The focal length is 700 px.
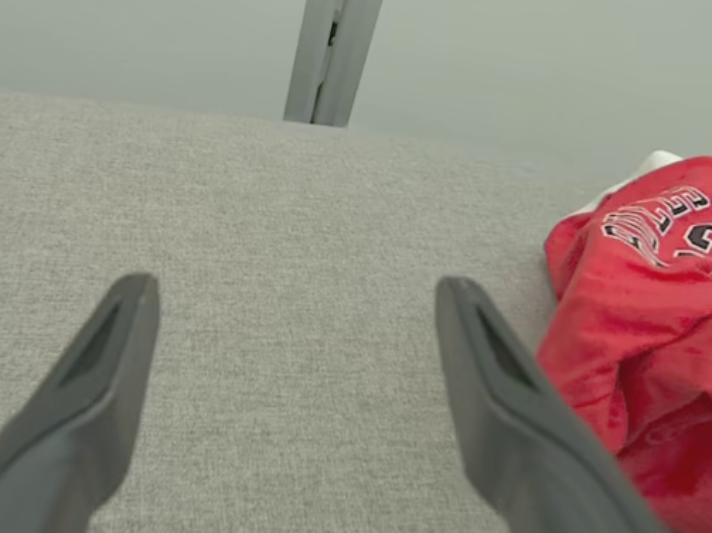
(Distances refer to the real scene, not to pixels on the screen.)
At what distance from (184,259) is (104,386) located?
0.207 m

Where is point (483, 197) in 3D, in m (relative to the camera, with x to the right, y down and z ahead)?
(0.071, -0.039, 0.398)

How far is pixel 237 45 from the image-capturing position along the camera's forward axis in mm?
682

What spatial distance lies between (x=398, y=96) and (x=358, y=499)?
615mm

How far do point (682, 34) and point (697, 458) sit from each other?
721mm

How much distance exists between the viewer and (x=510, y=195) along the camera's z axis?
1.350 feet

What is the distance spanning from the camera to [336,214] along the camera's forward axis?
33.9 cm

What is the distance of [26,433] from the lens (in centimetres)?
7.1

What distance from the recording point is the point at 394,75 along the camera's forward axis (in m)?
0.753

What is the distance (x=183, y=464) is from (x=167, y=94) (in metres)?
0.557

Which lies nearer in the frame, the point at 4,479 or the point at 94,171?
the point at 4,479

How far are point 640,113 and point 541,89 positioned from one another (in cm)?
14.4

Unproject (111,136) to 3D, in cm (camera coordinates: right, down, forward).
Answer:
(-13.2, -7.1, 36.0)

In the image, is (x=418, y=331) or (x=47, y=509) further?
(x=418, y=331)

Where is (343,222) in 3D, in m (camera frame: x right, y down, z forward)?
(-0.006, -0.022, 0.337)

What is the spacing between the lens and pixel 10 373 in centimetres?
21.2

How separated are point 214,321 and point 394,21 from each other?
21.50 inches

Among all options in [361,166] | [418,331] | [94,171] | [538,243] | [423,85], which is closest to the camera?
[418,331]

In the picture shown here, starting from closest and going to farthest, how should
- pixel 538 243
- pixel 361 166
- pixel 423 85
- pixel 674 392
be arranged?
pixel 674 392, pixel 538 243, pixel 361 166, pixel 423 85

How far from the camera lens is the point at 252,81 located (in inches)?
27.91

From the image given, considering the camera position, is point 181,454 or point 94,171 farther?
point 94,171

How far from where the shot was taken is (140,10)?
63.5 centimetres

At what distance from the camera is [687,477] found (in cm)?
22.8
